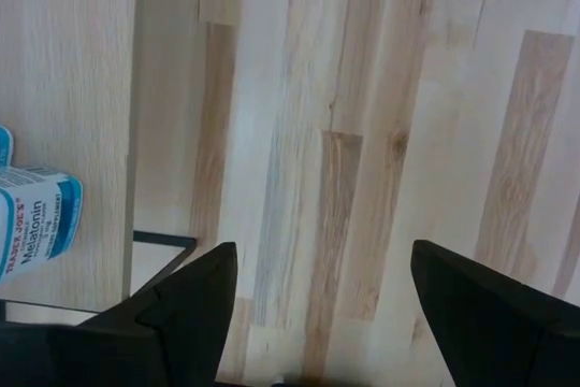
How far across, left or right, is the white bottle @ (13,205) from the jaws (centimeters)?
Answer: 13.6 to the left
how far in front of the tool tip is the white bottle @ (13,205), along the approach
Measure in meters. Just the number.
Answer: 0.047
